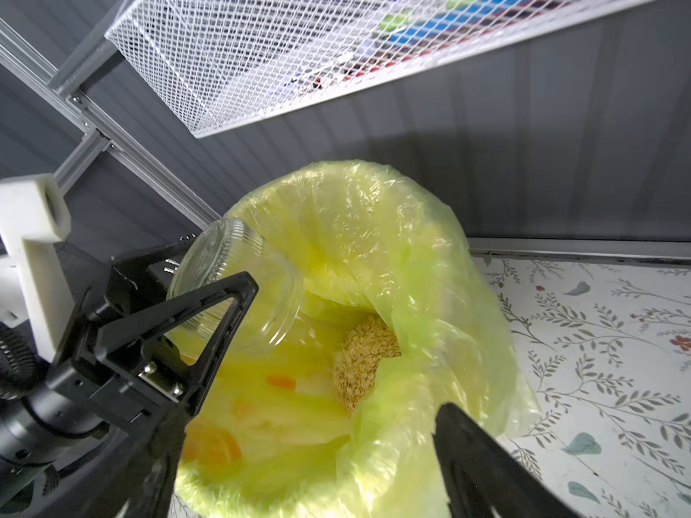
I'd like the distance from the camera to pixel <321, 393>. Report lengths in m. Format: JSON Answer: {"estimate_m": 0.35}
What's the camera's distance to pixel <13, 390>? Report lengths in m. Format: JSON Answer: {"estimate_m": 0.13}
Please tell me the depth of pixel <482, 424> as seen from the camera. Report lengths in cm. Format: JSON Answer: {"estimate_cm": 15}
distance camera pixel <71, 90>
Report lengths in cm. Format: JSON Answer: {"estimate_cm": 46}
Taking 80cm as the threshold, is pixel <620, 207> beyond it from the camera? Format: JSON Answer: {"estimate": false}
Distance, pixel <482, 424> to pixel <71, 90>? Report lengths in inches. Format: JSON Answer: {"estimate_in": 29}
